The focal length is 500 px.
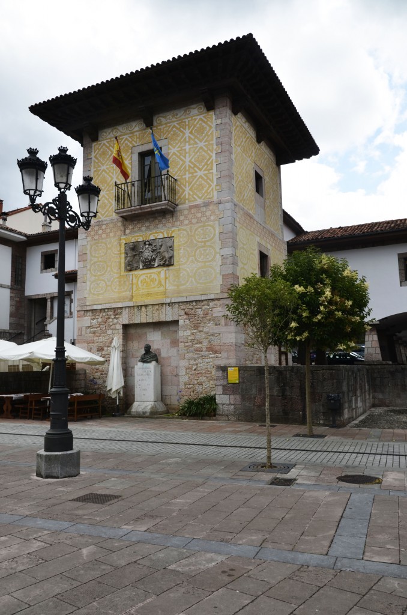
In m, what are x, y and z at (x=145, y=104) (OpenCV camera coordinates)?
(-2.02, -7.08, 17.38)

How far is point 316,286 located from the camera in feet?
39.4

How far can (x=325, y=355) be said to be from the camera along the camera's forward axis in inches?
649

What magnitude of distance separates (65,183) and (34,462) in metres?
4.92

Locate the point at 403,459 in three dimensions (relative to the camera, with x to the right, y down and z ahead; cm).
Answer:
(337, 257, 840)

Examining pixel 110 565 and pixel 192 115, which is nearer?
pixel 110 565

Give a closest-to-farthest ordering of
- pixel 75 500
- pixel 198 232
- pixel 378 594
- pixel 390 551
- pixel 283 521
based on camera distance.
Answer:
pixel 378 594, pixel 390 551, pixel 283 521, pixel 75 500, pixel 198 232

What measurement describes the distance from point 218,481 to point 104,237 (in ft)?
41.8

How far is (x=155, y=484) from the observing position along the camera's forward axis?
699 cm

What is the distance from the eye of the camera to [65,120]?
1898cm

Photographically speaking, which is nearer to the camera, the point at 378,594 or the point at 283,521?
the point at 378,594

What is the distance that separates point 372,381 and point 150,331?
28.6 feet

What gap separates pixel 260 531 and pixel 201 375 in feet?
35.5

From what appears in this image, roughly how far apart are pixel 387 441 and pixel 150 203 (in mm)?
10786

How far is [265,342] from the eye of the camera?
852 centimetres

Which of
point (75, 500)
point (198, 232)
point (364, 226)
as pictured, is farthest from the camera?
point (364, 226)

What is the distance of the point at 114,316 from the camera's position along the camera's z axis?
17531mm

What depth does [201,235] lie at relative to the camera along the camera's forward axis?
16.2 metres

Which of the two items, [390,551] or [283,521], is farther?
[283,521]

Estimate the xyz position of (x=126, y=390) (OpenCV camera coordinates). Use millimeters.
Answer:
(-2684, 2872, 17297)

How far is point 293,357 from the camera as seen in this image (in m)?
27.0

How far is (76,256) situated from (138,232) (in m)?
11.9

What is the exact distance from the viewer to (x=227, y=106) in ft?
53.7
